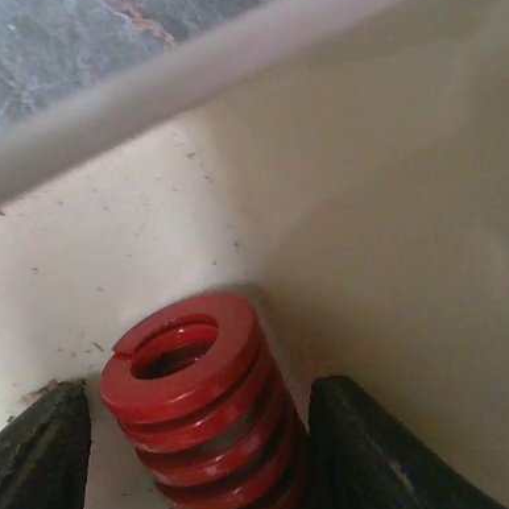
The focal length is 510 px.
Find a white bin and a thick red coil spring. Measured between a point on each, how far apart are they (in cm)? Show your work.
White bin: at (371, 154), depth ≈ 11.5 cm
Thick red coil spring: at (191, 385), depth ≈ 7.4 cm
Offset across the image ≈ 5.7 cm
Depth offset = 11.5 - 7.4 = 4.1 cm
Total distance = sqrt(offset across the image^2 + depth offset^2) = sqrt(5.7^2 + 4.1^2) = 7.0 cm
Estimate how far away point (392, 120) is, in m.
0.115
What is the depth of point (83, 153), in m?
0.094
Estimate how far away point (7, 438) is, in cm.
7.0
